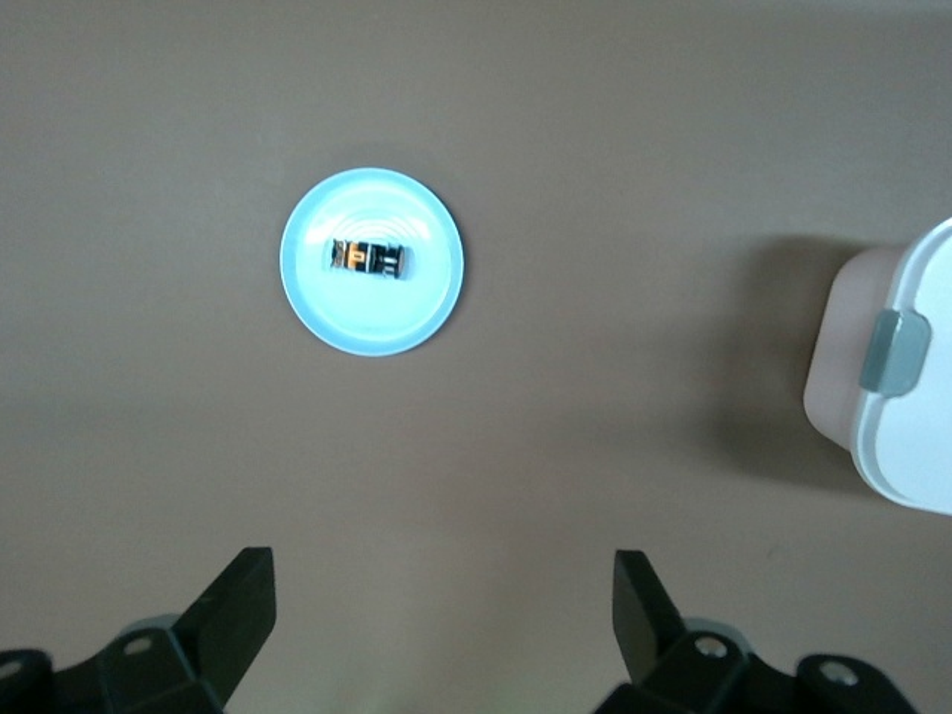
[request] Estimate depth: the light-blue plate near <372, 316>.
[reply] Looking through the camera, the light-blue plate near <372, 316> is about 23.3 inches away.
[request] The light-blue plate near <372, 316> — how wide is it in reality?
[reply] Width-wise, the light-blue plate near <372, 316> comes in at 7.3 inches.
